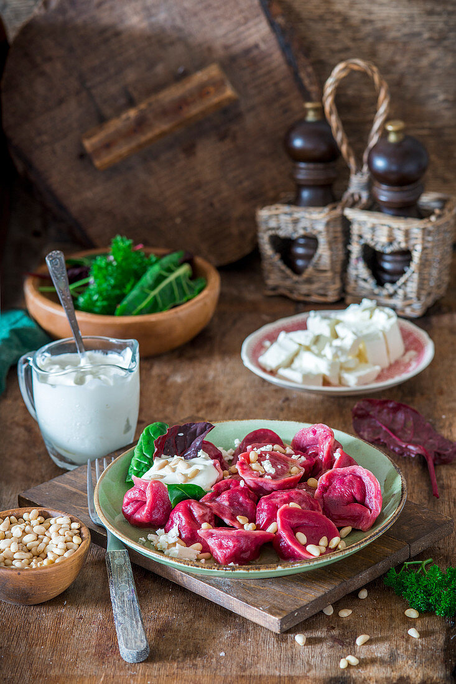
**Question:** Is the gap between the camera and the metal fork at pixel (120, 584) smaller than 300mm? Return a boolean.
**Answer:** false

**Question:** From where the camera stands, is the wicker basket holder at pixel (390, 232) or the green ceramic plate at pixel (267, 556) closer?
**Answer:** the green ceramic plate

**Question:** Is the pink ceramic plate at pixel (383, 380) out past 2000mm from the camera? Return a boolean.
**Answer:** false

**Question:** Which one's further back, the small wooden bowl at pixel (130, 327) or the wooden plank at pixel (282, 590)?
**Answer:** the small wooden bowl

**Question:** Give me the range from the camera to point (426, 283). [mm]
**Answer:** roughly 1077mm

**Question:** hey which is further back, point (228, 53) or point (32, 436)
**Answer:** point (228, 53)

**Question:** If I drew a straight line from the green ceramic plate at pixel (267, 556) to the metal fork at pixel (120, 584), how long would it be (mm)?
**Answer:** roughly 97mm

**Question:** I want to know how far the wicker basket holder at pixel (390, 232) is from the small wooden bowl at pixel (130, 327). [mm]
**Answer:** roughly 283mm

